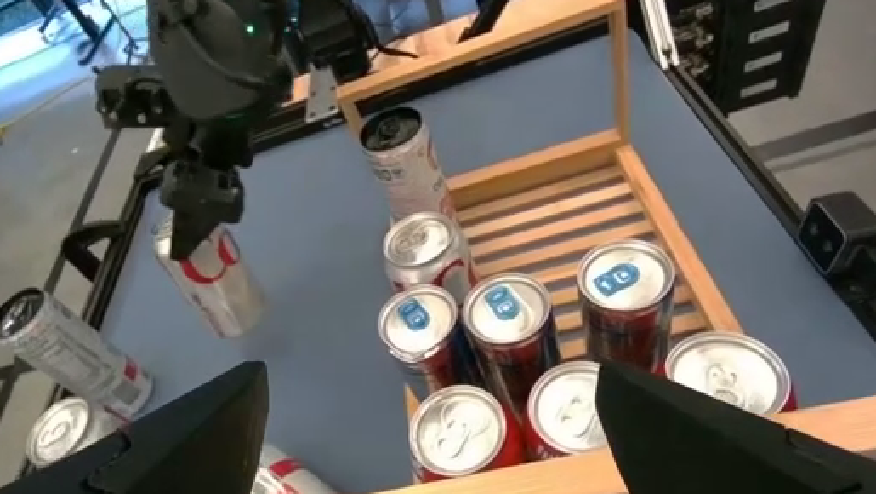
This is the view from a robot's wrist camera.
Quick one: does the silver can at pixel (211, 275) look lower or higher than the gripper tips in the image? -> The silver can at pixel (211, 275) is higher in the image.
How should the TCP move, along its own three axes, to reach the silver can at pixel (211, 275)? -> The fingertips will meet the silver can at pixel (211, 275) after a gripper-frame move of 15.9 cm left, 9.6 cm down and 35.8 cm forward.
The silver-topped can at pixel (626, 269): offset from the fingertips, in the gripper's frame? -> Move the gripper 13.2 cm right, 4.3 cm down and 20.8 cm forward.
